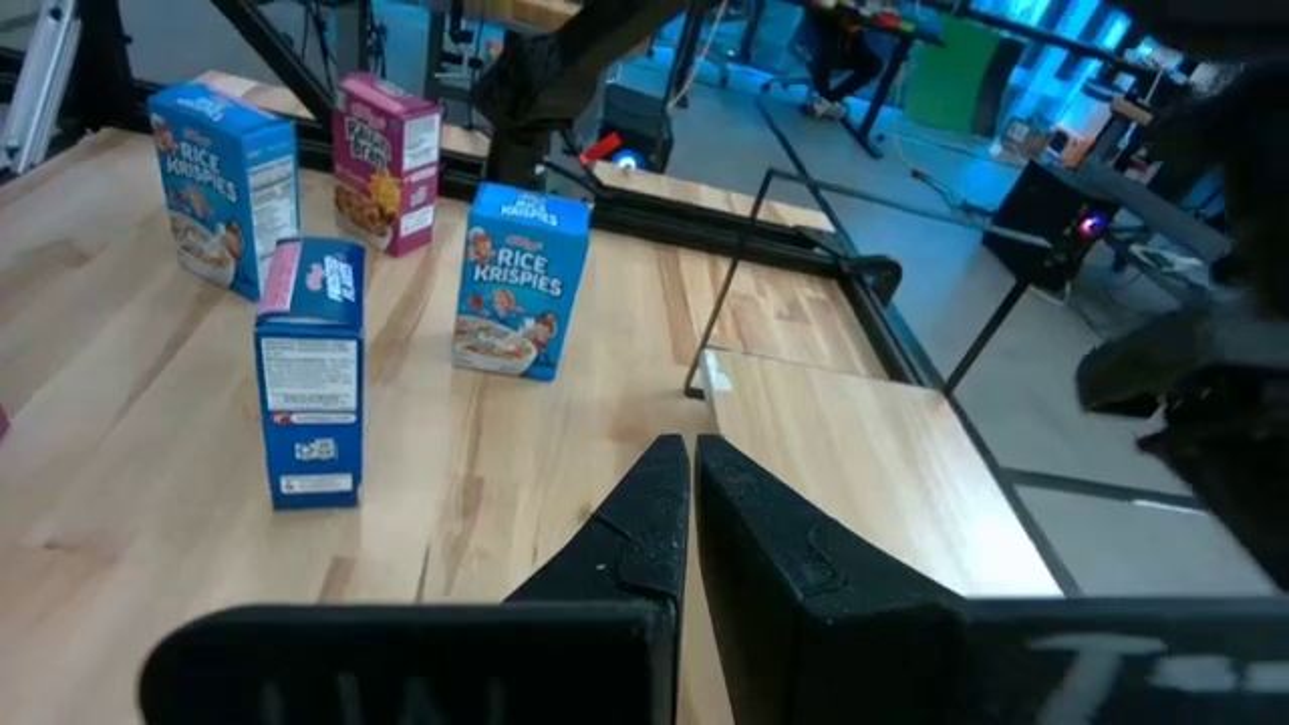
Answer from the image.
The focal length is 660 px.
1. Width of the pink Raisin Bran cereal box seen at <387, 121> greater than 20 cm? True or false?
false
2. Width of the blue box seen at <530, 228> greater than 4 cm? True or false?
true
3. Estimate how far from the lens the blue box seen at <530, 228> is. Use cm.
roughly 39.3 cm
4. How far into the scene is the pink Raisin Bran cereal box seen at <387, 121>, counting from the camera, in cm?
roughly 47.7 cm
